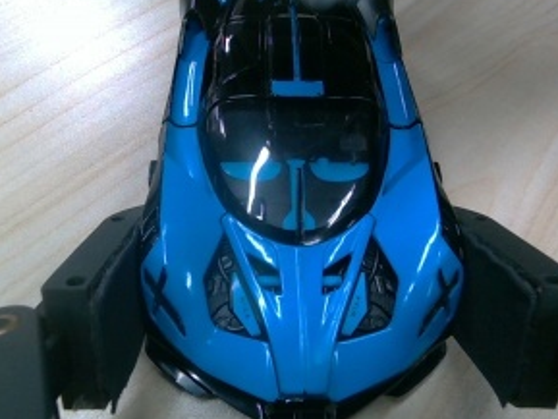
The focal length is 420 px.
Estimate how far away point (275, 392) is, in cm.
7.3
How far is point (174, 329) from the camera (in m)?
0.076
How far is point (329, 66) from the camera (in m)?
0.088
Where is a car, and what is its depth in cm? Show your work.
Pixel: (302, 261)
Opposite edges: (147, 199), (446, 199)
Span in pixels = 446 - 147 = 299 px
Real span: about 6.0 cm
Depth = focal length * real span / span in pixels = 420 * 6.0 / 299 = 8.4 cm
